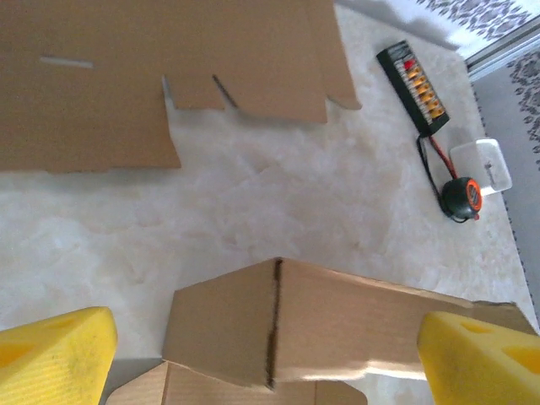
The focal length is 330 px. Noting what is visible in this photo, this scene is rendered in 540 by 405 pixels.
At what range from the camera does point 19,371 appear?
0.060m

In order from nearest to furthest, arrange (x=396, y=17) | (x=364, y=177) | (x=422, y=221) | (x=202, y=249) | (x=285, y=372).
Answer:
1. (x=285, y=372)
2. (x=202, y=249)
3. (x=364, y=177)
4. (x=422, y=221)
5. (x=396, y=17)

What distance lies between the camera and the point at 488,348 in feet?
0.227

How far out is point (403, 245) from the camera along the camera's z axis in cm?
41.7

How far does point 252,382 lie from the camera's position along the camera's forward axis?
0.433 ft

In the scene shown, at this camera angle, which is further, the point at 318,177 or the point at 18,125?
the point at 318,177

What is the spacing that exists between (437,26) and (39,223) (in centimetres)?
66.7

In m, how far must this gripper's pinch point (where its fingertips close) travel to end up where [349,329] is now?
0.074

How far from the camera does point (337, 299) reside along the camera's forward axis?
0.153 meters

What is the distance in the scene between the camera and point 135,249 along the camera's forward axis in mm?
257

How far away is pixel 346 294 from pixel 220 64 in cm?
27.1

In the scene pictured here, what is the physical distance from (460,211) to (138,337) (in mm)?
438

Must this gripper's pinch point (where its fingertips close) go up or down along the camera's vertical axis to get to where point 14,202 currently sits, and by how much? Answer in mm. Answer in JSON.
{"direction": "up", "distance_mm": 36}

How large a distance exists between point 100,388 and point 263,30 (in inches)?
15.20

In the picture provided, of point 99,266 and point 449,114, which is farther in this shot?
point 449,114

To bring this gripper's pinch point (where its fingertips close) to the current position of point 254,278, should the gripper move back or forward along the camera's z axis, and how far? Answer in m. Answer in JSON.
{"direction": "forward", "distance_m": 0.062}

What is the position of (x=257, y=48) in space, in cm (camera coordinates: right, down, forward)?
(-0.7, -17.5, 36.9)

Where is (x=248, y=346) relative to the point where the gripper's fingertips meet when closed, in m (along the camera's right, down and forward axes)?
(-0.008, 0.027, 0.049)

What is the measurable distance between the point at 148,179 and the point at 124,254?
64 millimetres

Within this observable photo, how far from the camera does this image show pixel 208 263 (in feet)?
0.934

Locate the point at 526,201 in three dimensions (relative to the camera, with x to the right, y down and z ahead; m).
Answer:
(0.493, -0.008, 0.618)

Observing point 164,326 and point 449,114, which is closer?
point 164,326

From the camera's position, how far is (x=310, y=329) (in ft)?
0.464

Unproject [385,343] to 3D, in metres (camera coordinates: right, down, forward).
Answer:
(0.059, 0.068, 0.162)

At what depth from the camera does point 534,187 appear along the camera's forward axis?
1.995ft

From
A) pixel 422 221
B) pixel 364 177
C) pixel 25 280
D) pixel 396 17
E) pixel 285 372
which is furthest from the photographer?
pixel 396 17

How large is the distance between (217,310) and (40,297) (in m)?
0.130
